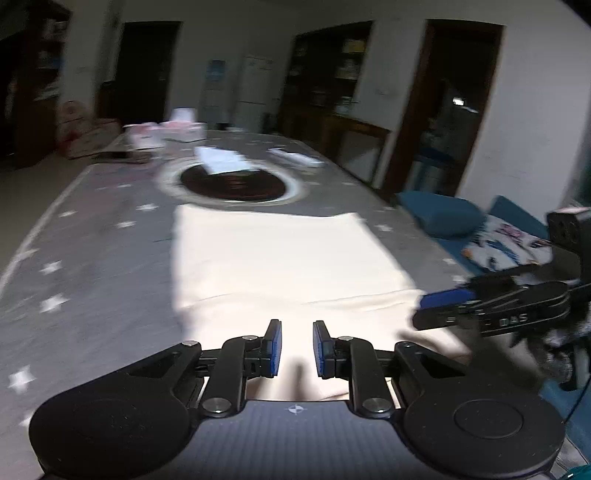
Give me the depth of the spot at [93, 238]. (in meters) 0.282 meters
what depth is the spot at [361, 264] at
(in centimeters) 35.2 centimeters
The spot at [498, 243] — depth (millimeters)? 1231 millimeters
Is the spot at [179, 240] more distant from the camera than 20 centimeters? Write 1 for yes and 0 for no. 1
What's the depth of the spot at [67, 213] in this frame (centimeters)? 31.3 centimeters
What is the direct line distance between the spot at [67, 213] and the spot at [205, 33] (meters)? 4.874 meters
